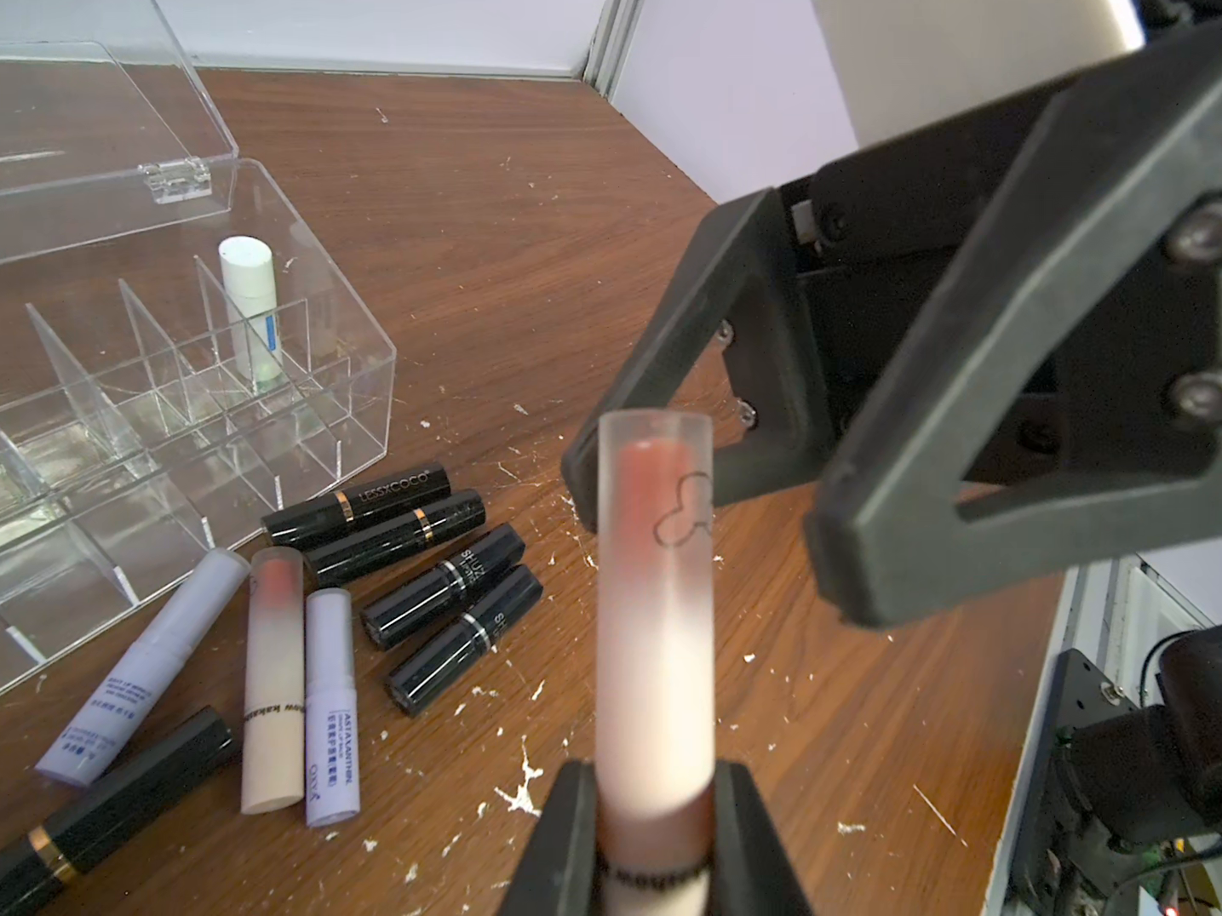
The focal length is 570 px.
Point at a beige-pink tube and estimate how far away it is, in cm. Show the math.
Position in the image: (655, 587)
Edges: (597, 663), (714, 663)
Apparent size = 714 − 597 = 117 px
True size ≈ 1.7 cm
Distance = focal length × true size / apparent size = 570 × 1.7 / 117 = 8.3 cm
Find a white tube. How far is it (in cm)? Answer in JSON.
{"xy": [132, 687], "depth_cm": 19.7}
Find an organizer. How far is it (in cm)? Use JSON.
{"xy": [70, 432], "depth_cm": 24.5}
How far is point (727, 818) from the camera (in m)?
0.078
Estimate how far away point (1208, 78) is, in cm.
6.5
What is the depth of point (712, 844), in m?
0.080
